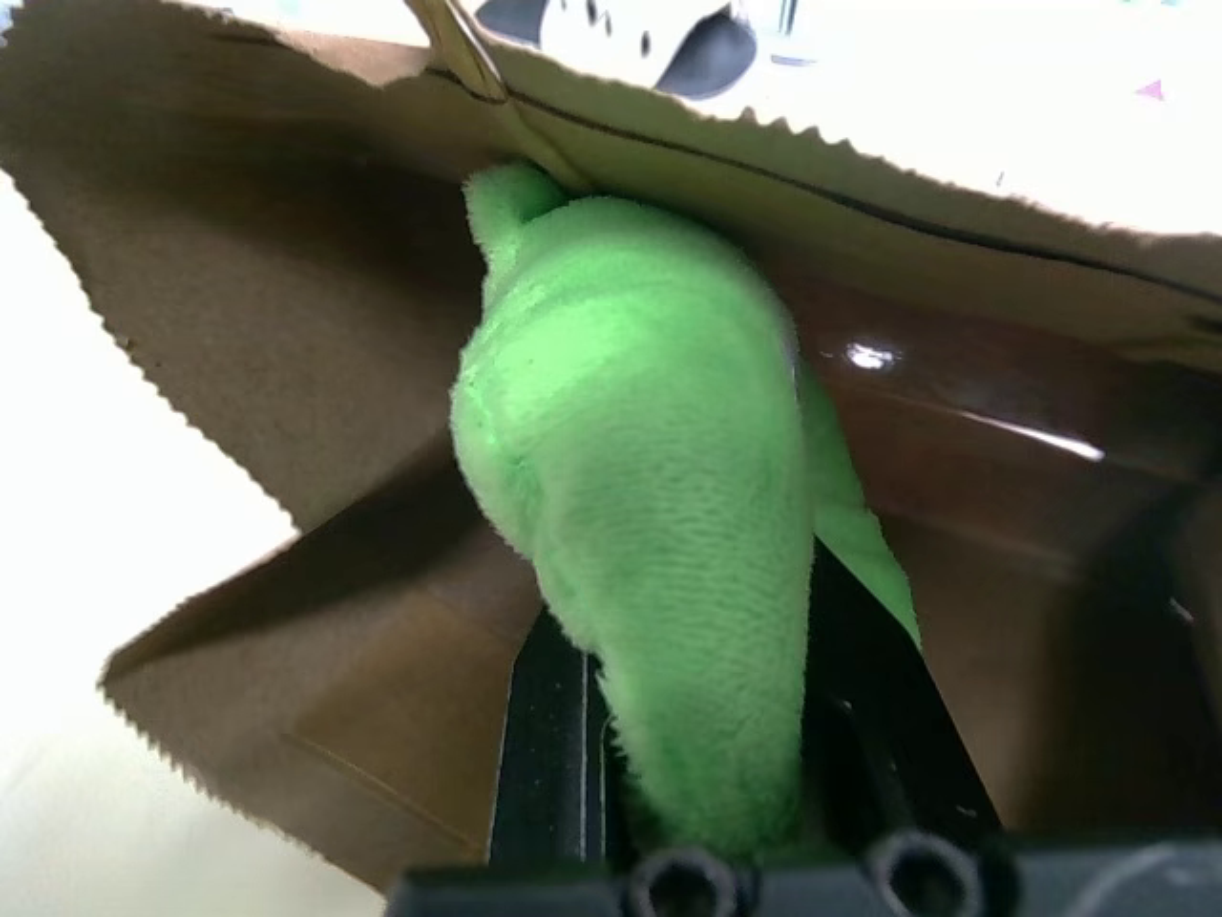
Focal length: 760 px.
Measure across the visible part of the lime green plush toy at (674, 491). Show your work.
True size ~ 6.2 cm
Edge pixels: (511, 165), (801, 745)
Size in pixels = sqrt((801 - 511)**2 + (745 - 165)**2) = 648 px
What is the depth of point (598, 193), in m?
0.077
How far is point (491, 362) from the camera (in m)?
0.061
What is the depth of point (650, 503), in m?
0.055
